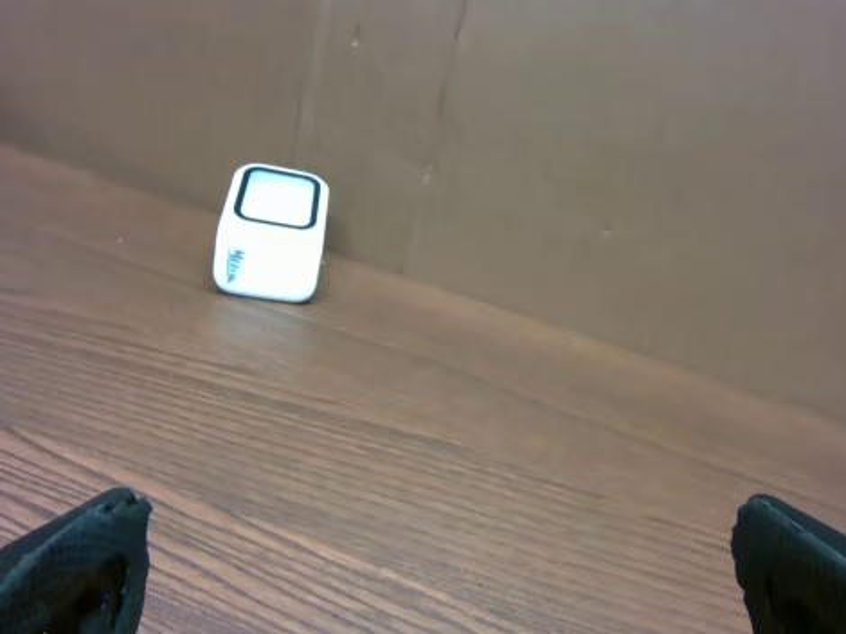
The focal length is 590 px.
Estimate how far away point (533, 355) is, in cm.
56.0
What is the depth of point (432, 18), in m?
0.554
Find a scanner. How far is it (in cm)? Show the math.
Position in the image: (270, 236)
Opposite edges: (218, 225), (324, 239)
Size in pixels = √((324 − 218)² + (239 − 225)²) = 107 px
Actual size ≈ 8.9 cm
Depth = focal length × actual size / size in pixels = 590 × 8.9 / 107 = 49.1 cm
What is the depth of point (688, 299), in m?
0.598
